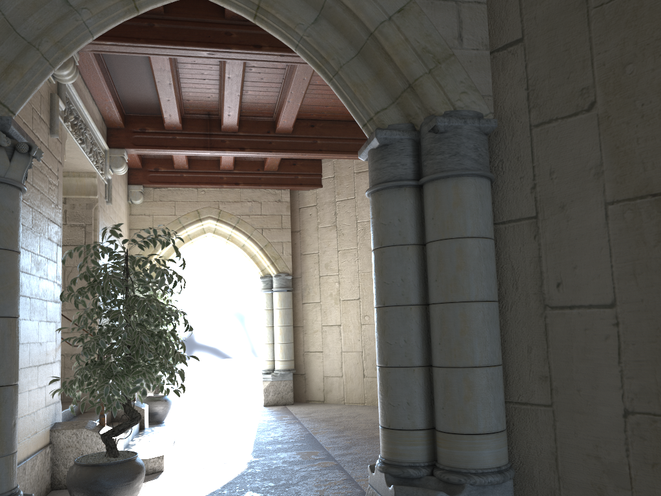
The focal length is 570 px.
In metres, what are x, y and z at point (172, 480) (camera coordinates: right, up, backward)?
(-1.07, -1.39, -3.86)

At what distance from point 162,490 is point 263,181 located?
490 cm

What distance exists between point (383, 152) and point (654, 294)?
3.53 ft

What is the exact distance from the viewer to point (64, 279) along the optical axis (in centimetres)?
533

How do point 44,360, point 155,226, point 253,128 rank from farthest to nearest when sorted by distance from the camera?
point 155,226, point 253,128, point 44,360

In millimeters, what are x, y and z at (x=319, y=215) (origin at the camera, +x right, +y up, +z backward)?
(-156, 819, -7905)

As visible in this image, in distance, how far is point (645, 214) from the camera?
180 cm

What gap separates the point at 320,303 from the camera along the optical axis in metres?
7.80

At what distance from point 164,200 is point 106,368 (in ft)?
16.3

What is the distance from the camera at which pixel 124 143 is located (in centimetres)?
598

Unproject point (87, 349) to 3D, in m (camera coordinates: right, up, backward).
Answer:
(-1.30, -0.40, -3.05)

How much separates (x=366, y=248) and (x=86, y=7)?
5.60 meters

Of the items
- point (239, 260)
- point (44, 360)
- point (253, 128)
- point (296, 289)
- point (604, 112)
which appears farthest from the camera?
point (239, 260)

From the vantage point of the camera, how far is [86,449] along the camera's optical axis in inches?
149

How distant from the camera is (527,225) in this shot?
83.6 inches

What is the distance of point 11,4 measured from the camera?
1.93 m

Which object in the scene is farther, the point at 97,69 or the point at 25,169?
the point at 97,69

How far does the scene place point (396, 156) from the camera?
2.23m

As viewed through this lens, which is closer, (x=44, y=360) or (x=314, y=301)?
(x=44, y=360)

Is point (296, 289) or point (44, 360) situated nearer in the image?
point (44, 360)

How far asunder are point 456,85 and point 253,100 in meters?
4.03

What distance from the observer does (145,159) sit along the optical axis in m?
7.47

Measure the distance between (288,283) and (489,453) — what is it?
19.5ft
